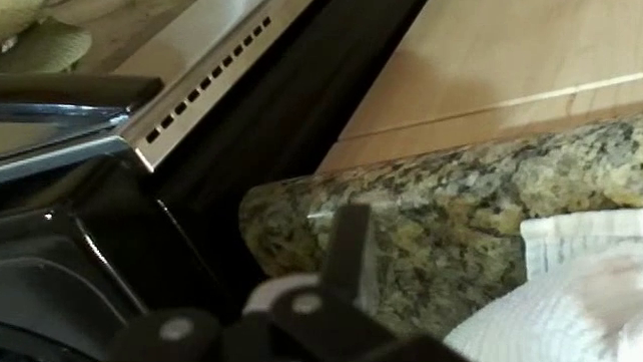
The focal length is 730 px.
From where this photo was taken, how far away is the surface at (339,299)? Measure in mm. 119mm
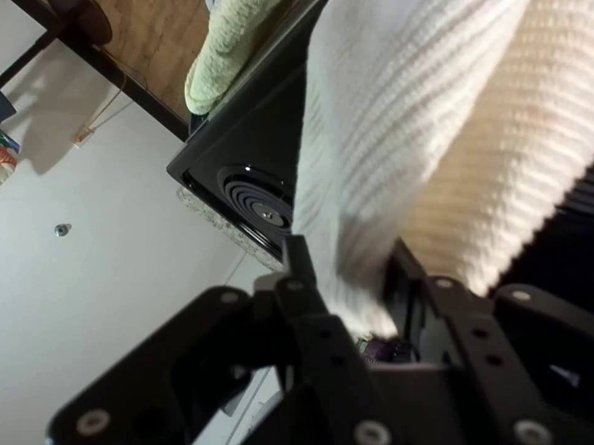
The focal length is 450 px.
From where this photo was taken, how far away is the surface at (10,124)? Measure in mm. 2119mm
